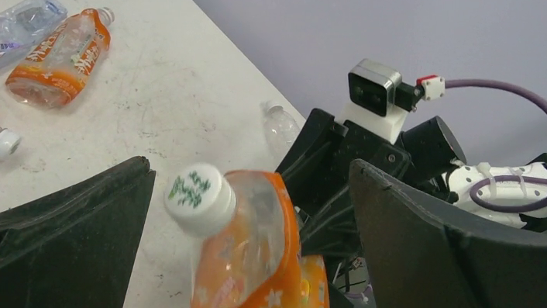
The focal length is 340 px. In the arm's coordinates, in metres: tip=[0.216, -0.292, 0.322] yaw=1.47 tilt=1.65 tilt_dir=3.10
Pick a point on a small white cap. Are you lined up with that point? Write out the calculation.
Small white cap: pixel (199, 195)
Spot straight below the gripper: (229, 181)
Gap right in the image ≈ -0.012 m
Gap up in the image ≈ -0.011 m
Image right, in the arm's axes = (cos(yaw), sin(yaw)) = (cos(1.47), sin(1.47)) = (0.101, 0.995)
Image up, in the arm's axes = (-sin(yaw), cos(yaw)) = (-0.995, 0.101)
Move = gap right * image right + gap up * image up = -0.012 * (0.101, 0.995) + (-0.011) * (-0.995, 0.101) = (0.010, -0.013) m
Goal = tip + move = (0.216, -0.292) + (0.010, -0.013) = (0.226, -0.305) m
Distance to move = sqrt(0.010^2 + (-0.013)^2) = 0.016 m
Lined up (within 0.02 m)? 0.016 < 0.02, so yes
